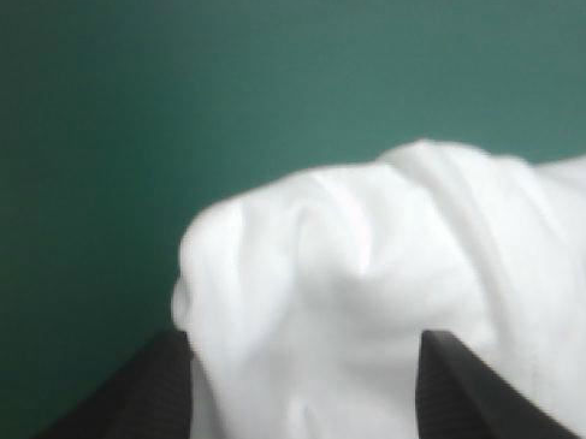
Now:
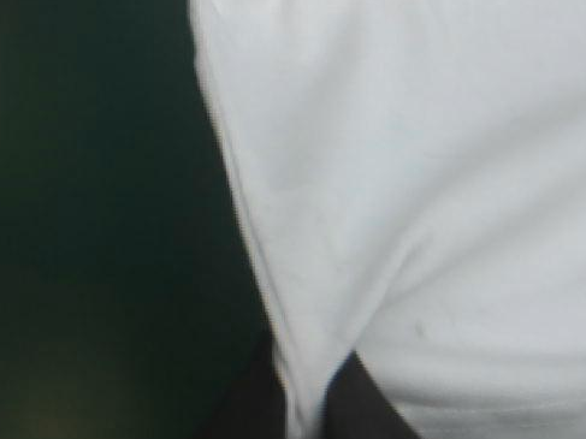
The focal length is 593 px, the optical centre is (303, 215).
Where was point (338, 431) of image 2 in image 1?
on the gripper
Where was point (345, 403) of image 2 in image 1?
on the gripper
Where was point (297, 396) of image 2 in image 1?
moved
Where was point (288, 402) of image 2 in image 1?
on the gripper
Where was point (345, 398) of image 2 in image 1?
on the gripper
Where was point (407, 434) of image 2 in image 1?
on the gripper
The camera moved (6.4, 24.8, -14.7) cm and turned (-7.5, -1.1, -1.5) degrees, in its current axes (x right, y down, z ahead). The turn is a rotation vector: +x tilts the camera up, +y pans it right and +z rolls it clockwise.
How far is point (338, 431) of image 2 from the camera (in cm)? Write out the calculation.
In image 1: it moves with the camera, so can't triangulate
Depth ≈ 8.1 cm
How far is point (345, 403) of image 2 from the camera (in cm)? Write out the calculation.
In image 1: it moves with the camera, so can't triangulate
Depth ≈ 8.8 cm
